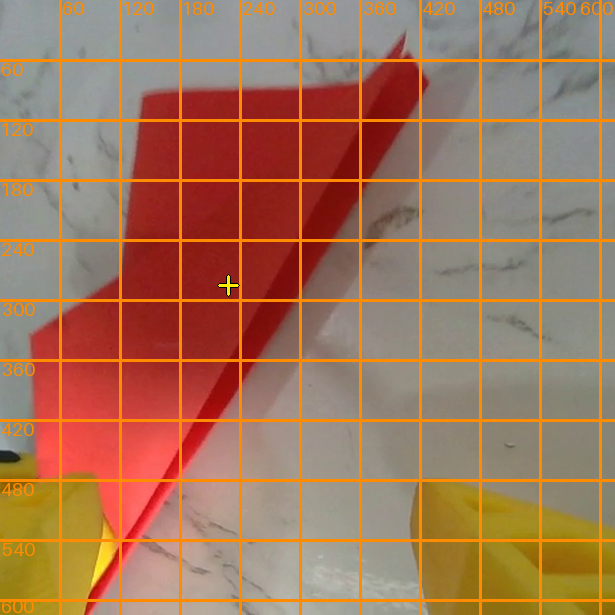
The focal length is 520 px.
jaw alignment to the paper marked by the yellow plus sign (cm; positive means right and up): [-0.7, +2.3]
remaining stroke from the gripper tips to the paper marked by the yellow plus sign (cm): 4.5
